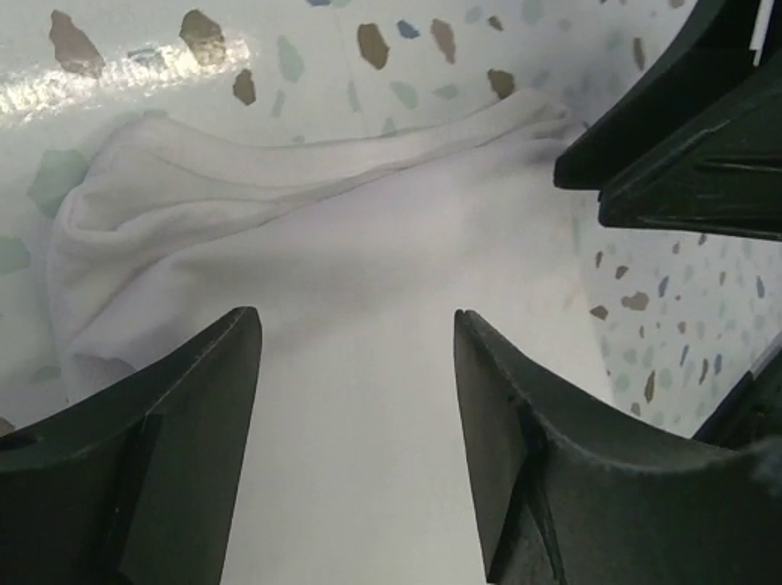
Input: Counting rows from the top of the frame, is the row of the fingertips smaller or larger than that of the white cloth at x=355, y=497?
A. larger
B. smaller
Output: B. smaller
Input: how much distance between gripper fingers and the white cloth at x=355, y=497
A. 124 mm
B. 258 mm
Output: A. 124 mm
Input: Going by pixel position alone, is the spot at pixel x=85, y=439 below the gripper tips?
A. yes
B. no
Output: A. yes
